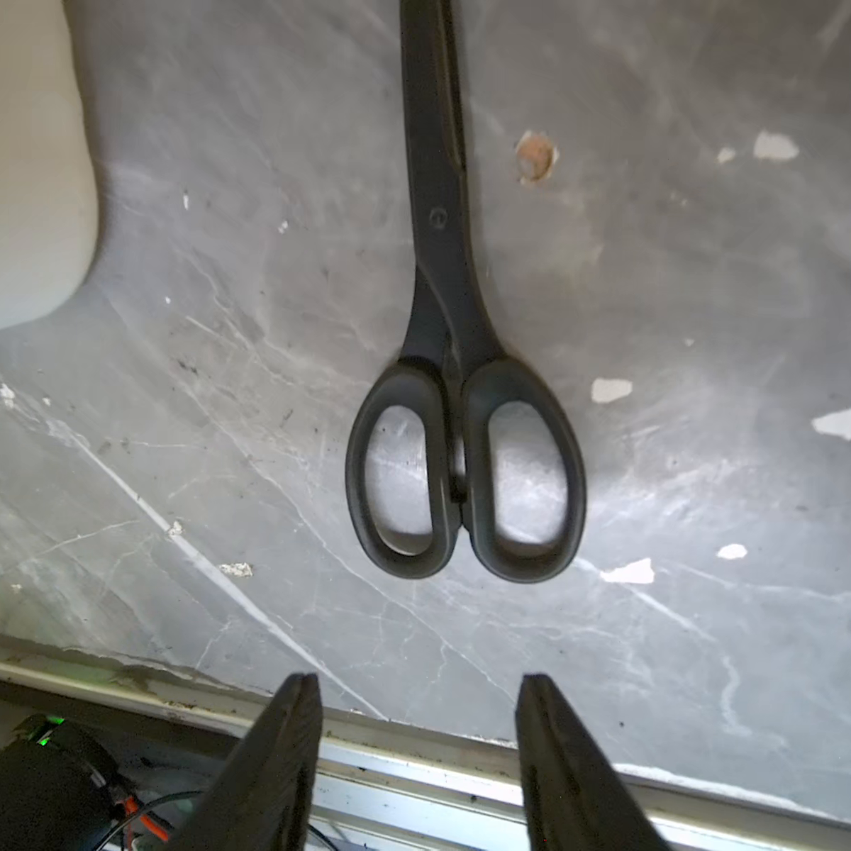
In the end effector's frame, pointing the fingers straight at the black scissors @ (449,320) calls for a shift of 1cm to the right and 5cm up.
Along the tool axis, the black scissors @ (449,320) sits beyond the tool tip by 6cm.
